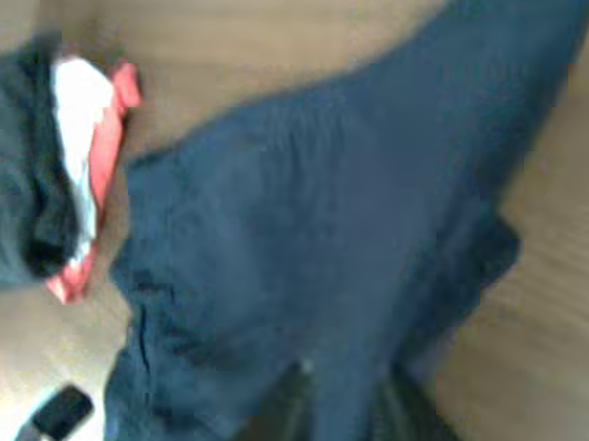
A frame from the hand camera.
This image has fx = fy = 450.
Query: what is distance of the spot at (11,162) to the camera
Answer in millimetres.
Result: 471 mm, roughly.
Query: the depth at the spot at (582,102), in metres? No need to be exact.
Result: Approximately 0.19 m.
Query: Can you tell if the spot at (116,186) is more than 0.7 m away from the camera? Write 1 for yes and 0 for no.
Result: 0
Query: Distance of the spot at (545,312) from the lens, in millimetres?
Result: Depth: 195 mm.
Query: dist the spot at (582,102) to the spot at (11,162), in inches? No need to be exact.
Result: Just about 20 in.
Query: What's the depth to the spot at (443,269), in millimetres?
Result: It's roughly 210 mm from the lens.
